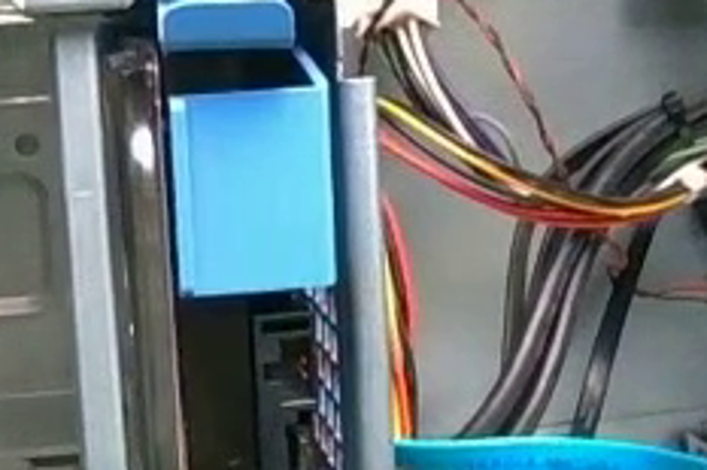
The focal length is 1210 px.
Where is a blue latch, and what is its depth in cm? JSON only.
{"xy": [253, 174], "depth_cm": 15.6}
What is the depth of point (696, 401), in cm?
34.2
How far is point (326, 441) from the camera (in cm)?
16.6
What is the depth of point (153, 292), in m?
0.161
